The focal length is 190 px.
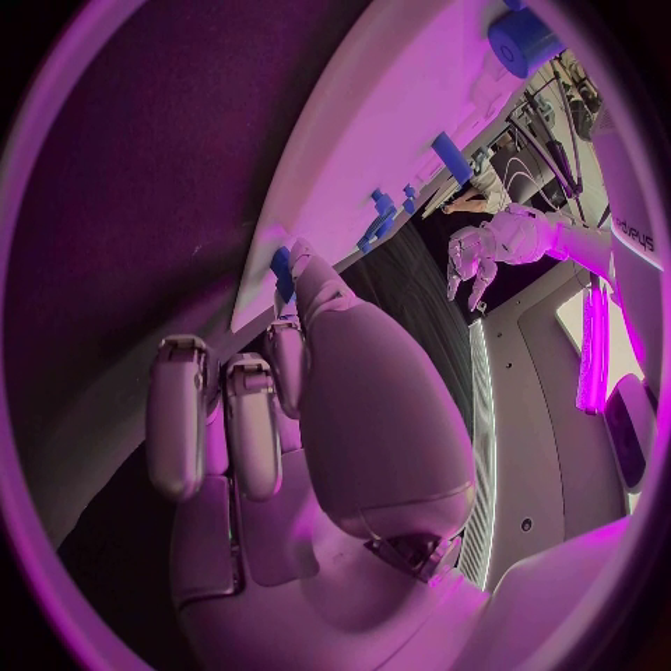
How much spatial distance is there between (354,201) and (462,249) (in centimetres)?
34.5

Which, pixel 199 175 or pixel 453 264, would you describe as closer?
pixel 199 175

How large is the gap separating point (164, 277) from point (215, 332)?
100mm

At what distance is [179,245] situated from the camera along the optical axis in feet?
0.20

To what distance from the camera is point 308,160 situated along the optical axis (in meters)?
0.06

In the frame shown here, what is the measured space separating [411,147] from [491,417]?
6.814 ft

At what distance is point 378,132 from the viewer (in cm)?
6.5

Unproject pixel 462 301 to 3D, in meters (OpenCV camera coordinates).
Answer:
(1.904, -0.396, 2.310)

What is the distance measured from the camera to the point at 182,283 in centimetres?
7.8

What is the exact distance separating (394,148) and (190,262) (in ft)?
0.40

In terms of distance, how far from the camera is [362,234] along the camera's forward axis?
0.26 meters

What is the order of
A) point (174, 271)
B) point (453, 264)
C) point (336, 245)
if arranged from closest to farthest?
point (174, 271)
point (336, 245)
point (453, 264)

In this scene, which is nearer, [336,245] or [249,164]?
[249,164]

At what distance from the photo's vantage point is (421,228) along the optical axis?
7.373ft

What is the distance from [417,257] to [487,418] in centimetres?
153.9

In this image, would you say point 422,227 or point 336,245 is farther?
point 422,227

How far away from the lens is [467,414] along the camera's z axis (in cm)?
145.0

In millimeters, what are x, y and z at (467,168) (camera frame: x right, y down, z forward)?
(109, -106, 103)

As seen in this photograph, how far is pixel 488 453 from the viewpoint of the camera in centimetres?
115.3

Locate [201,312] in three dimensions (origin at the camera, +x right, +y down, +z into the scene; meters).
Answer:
(-0.089, -0.013, 0.114)

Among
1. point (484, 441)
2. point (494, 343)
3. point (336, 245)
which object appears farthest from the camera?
point (494, 343)

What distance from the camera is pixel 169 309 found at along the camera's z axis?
0.269 ft

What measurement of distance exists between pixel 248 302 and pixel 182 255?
90 millimetres
